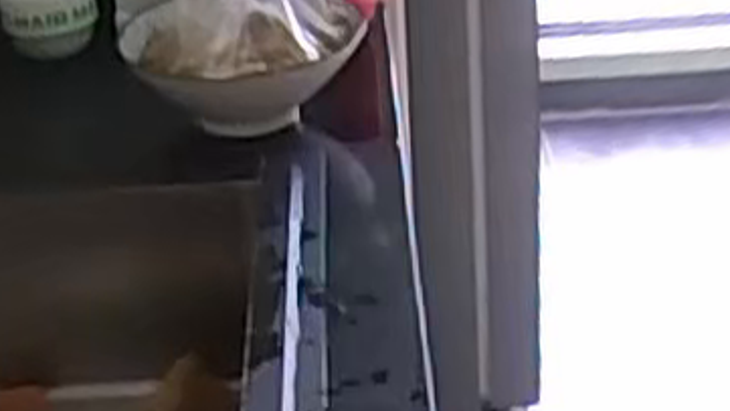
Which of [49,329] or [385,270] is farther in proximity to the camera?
[49,329]

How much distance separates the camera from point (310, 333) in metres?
0.915

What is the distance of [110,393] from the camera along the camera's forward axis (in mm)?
1108

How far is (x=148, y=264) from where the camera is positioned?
1182mm

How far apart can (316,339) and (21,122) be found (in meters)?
0.425

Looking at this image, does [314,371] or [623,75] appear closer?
[314,371]

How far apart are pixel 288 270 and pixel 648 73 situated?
167.5cm

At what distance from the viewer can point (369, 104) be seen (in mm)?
1150

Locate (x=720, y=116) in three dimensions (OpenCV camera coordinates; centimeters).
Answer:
(61.7, -15.4, 258.3)

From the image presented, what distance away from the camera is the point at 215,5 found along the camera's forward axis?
1120 millimetres

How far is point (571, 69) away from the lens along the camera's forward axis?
8.197 ft

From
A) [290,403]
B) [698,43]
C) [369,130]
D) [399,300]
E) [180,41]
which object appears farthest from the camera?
[698,43]

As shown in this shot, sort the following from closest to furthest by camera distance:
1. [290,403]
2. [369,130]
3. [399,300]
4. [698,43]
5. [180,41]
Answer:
[290,403] → [399,300] → [180,41] → [369,130] → [698,43]

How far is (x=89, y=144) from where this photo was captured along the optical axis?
121.3 centimetres

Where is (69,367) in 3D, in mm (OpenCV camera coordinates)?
(-269, 148, 1310)

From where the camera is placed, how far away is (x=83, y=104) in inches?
49.06

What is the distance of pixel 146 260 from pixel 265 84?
0.190 metres

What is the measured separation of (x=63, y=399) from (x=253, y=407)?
306mm

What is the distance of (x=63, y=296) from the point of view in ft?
3.988

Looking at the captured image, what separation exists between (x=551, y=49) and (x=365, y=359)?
1.663 m

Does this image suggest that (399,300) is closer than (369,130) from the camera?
Yes

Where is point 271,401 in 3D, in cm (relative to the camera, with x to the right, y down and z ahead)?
(-5.4, 11.4, 83.8)

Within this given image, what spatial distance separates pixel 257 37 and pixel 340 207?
15.1 centimetres
